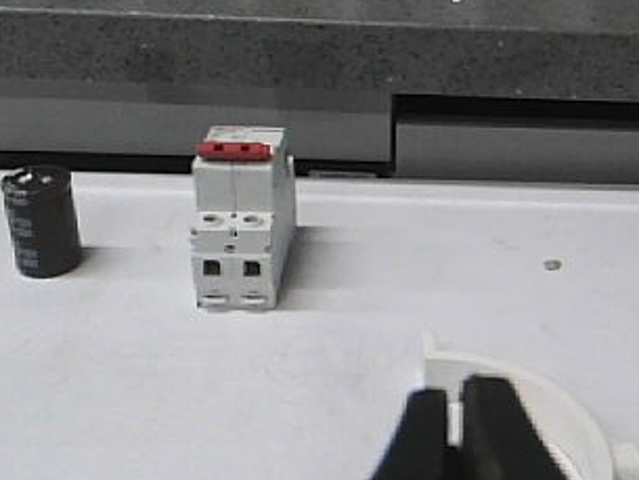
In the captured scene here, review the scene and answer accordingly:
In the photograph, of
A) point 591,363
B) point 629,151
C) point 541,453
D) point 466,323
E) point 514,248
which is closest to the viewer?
point 541,453

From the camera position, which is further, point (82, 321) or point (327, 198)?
point (327, 198)

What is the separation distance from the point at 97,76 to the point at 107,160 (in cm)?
6.0

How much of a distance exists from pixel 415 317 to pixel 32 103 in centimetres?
25.9

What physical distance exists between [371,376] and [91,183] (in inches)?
9.33

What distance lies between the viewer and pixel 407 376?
0.430 meters

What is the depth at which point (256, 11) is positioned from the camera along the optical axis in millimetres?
546

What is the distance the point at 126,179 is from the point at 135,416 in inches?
8.25

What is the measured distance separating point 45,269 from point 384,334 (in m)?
0.163

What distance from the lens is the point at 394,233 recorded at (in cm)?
53.3

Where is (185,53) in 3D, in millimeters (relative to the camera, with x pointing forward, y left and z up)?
(548, 69, 98)

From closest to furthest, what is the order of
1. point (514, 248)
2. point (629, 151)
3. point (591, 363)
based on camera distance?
point (591, 363), point (514, 248), point (629, 151)

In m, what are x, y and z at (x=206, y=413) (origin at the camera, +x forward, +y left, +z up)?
(0.416, 0.043, -0.067)

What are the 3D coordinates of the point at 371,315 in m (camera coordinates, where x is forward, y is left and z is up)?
(0.469, -0.024, -0.034)

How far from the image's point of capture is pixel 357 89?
54.7 centimetres

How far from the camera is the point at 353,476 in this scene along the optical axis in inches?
14.97

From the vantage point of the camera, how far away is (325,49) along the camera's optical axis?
0.537 meters

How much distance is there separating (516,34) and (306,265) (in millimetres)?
160

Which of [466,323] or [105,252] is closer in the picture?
[466,323]

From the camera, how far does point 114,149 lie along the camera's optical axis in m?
0.600

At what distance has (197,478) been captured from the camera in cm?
38.5

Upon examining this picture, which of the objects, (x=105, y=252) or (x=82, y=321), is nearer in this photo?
(x=82, y=321)

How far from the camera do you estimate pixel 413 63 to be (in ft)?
1.755
